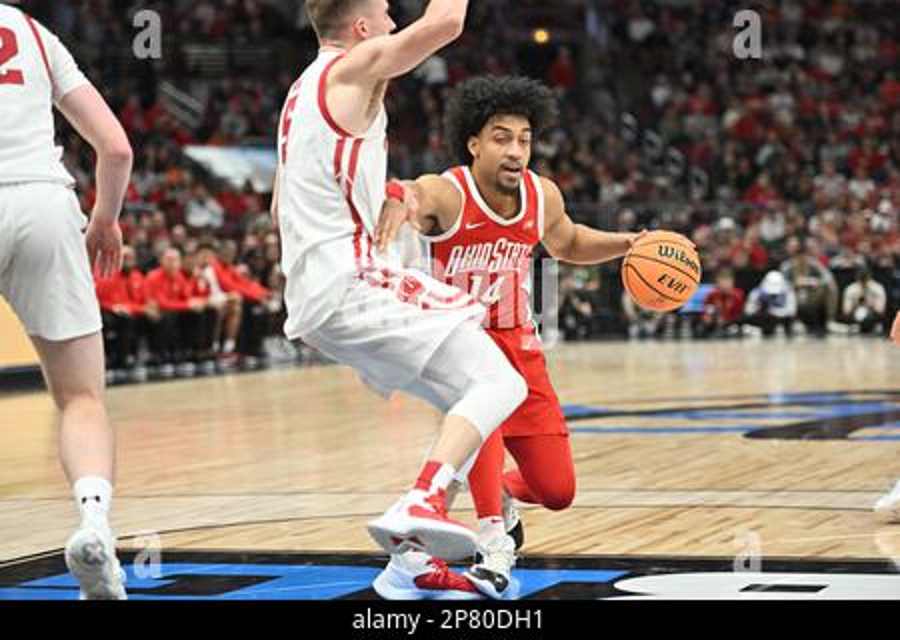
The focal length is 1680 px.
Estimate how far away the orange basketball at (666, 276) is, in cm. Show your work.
Edges: (661, 230), (661, 312)
Real span ≈ 29.6 cm
Apparent span = 312 − 230 = 82 px
Distance from the camera = focal length × real span ÷ apparent span = 1680 × 29.6 ÷ 82 = 606.4 cm
